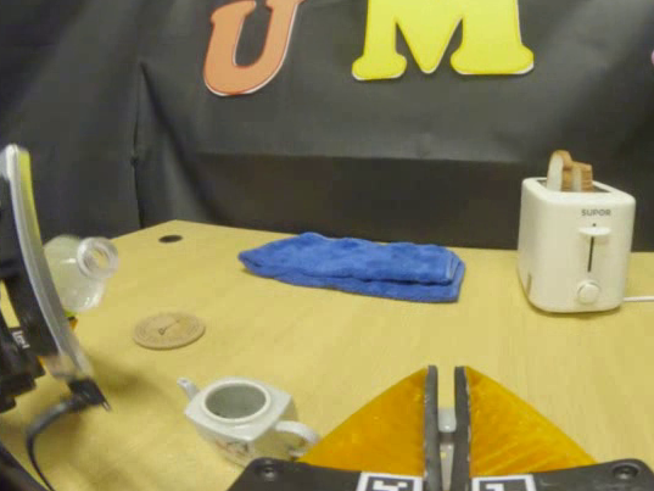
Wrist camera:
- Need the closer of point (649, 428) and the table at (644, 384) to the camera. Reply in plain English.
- Point (649, 428) is closer to the camera.
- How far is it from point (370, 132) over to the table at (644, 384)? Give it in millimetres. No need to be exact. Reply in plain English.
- Roughly 664 mm in a straight line.
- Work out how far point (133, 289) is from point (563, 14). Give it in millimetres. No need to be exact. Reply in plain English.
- About 894 mm.
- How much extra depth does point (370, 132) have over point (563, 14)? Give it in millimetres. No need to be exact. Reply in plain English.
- Around 268 mm deeper.
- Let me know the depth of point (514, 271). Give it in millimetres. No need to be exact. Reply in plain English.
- The camera is 578 mm from point (514, 271).
